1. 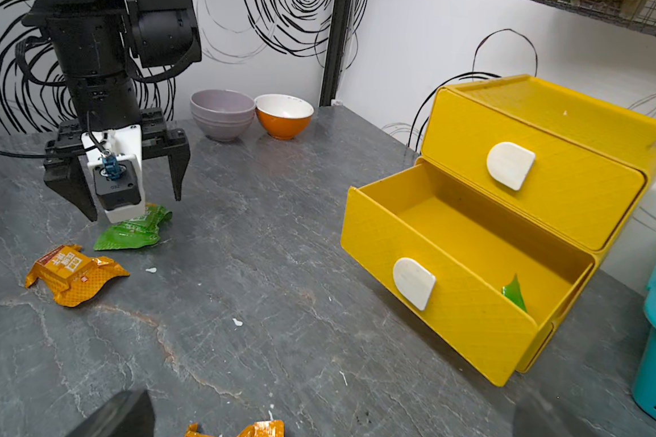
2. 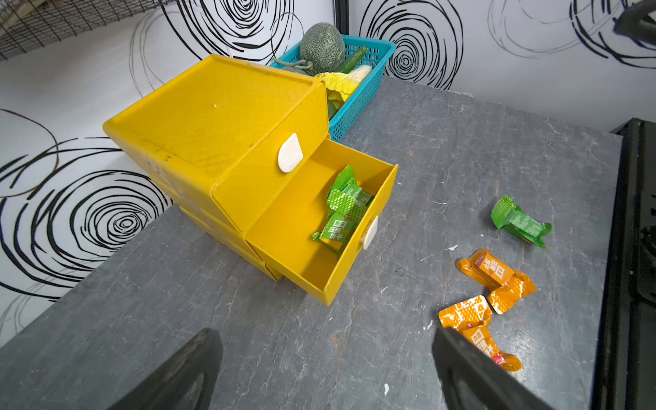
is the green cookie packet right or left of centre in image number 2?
right
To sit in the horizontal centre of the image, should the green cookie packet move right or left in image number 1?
right
